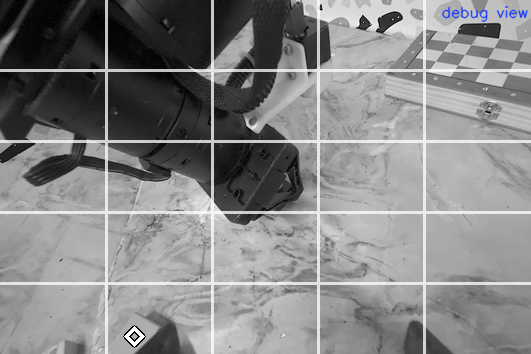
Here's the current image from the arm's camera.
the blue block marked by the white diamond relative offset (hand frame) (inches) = left: 4.9; down: 3.8; forward: 2.6
